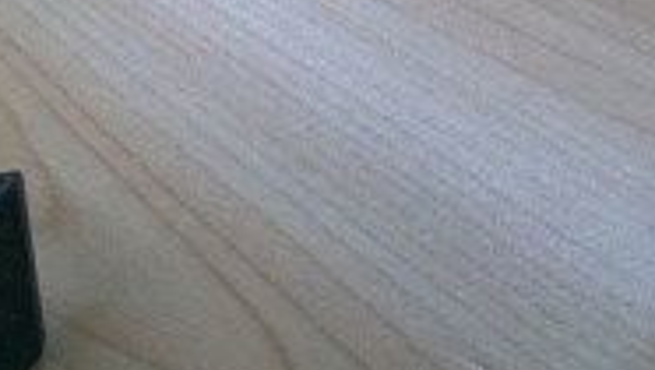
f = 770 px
<question>what depth is the spot at (593, 325) at
(A) 2.3 centimeters (B) 9.8 centimeters (C) 4.7 centimeters</question>
<answer>B</answer>
<question>How far is the spot at (170, 297) from where the picture was taken?
(A) 10.0 centimeters (B) 5.0 centimeters</question>
<answer>A</answer>
<question>I'd like the distance from the camera to the spot at (322, 213).
(A) 5.9 centimeters (B) 10.5 centimeters</question>
<answer>B</answer>
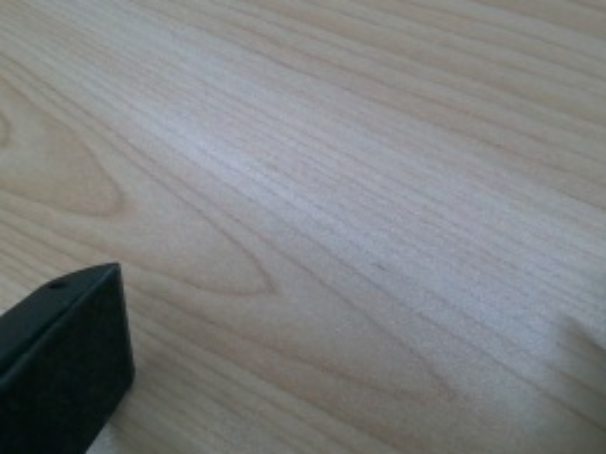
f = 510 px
<question>what depth is the spot at (455, 387) at
(A) 9.3 centimeters (B) 14.0 centimeters</question>
<answer>A</answer>
<question>How far is the spot at (346, 413) from where the picture was taken?
(A) 4.3 centimeters (B) 9.2 centimeters (C) 6.3 centimeters</question>
<answer>B</answer>
<question>I'd like the distance from the camera to the spot at (534, 29).
(A) 26.3 centimeters (B) 13.9 centimeters</question>
<answer>B</answer>
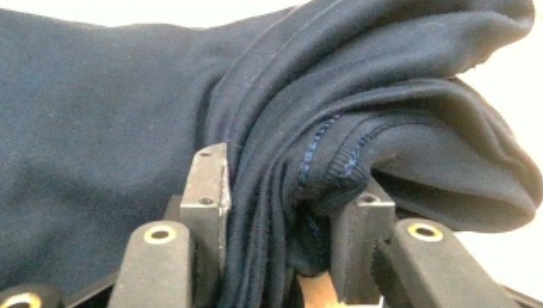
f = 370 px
<question>what depth is the spot at (450, 279) at
(A) 5.7 centimeters (B) 11.8 centimeters (C) 1.3 centimeters (D) 2.8 centimeters</question>
<answer>A</answer>
<question>How far is the spot at (305, 227) from where the picture was taken?
(A) 13.6 centimeters (B) 8.7 centimeters</question>
<answer>B</answer>
<question>I'd like the distance from the camera to the spot at (382, 222).
(A) 3.4 centimeters (B) 1.6 centimeters (C) 7.3 centimeters (D) 15.6 centimeters</question>
<answer>C</answer>
